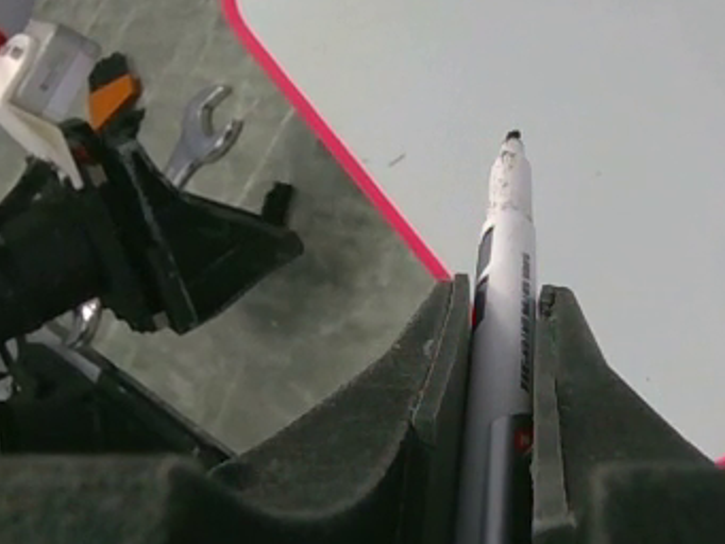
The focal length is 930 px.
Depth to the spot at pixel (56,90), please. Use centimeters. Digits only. 44.1
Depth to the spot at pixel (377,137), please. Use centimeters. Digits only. 36.1
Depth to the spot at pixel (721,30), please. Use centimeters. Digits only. 28.9
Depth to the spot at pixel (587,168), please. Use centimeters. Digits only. 33.1
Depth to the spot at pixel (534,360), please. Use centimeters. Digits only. 10.8
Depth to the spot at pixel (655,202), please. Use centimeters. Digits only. 32.5
